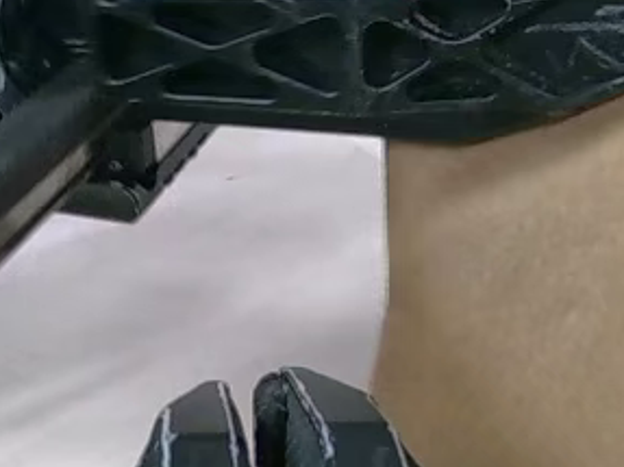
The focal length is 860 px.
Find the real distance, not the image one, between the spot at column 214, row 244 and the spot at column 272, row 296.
Approx. 2.7 centimeters
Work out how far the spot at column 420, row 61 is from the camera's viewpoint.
Approx. 10.7 centimeters
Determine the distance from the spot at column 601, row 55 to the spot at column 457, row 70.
Approx. 1.5 centimeters
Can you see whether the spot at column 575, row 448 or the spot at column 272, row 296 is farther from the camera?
The spot at column 272, row 296
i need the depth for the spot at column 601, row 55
Approx. 10.2 centimeters
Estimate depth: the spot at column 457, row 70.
Approx. 10.6 centimeters
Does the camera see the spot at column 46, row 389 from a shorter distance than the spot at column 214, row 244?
Yes
